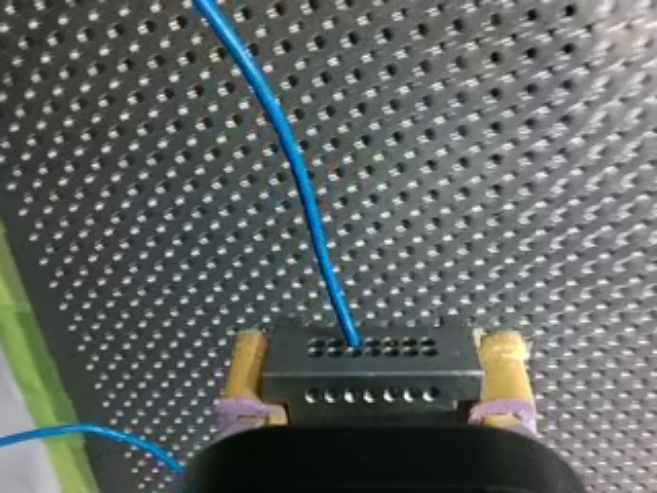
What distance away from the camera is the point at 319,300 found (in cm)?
45.3

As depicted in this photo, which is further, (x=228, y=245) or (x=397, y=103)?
(x=228, y=245)

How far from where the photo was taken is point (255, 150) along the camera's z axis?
1.326 feet

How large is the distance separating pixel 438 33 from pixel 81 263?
0.305m

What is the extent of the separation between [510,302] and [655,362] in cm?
11.5

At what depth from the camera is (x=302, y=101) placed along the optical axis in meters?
0.383

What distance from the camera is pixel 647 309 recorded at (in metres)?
0.407

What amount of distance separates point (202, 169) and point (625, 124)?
10.49 inches

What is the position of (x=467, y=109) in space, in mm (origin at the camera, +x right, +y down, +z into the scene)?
(83, -81, 367)

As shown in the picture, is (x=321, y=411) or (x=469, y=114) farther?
(x=469, y=114)

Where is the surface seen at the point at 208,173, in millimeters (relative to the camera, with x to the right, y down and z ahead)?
(-79, -48, 419)

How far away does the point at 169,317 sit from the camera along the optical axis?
1.591ft

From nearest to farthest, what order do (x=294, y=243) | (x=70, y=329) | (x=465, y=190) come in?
(x=465, y=190) → (x=294, y=243) → (x=70, y=329)

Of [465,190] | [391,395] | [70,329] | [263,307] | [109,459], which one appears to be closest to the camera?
[391,395]

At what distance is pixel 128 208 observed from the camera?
0.443 meters

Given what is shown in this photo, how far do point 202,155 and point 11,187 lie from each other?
147 millimetres

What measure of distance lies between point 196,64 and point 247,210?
9.8cm

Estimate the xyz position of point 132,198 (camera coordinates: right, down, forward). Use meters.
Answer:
(-0.134, -0.033, 0.438)

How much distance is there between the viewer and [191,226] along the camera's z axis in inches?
17.52

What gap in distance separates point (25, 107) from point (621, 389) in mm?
459

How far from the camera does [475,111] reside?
368mm

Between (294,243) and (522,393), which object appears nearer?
(522,393)

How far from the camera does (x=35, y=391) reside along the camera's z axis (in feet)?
1.808
